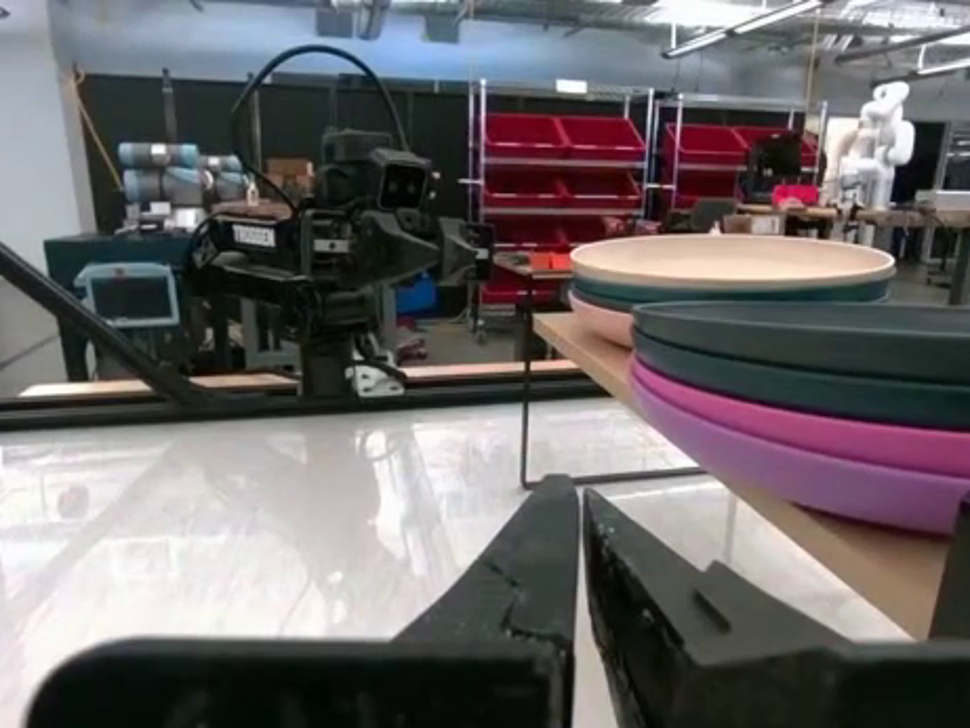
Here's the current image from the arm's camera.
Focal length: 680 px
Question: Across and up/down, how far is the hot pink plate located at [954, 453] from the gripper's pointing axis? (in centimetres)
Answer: 11.0 right / 2.6 down

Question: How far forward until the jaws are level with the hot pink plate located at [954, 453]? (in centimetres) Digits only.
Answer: 6.7

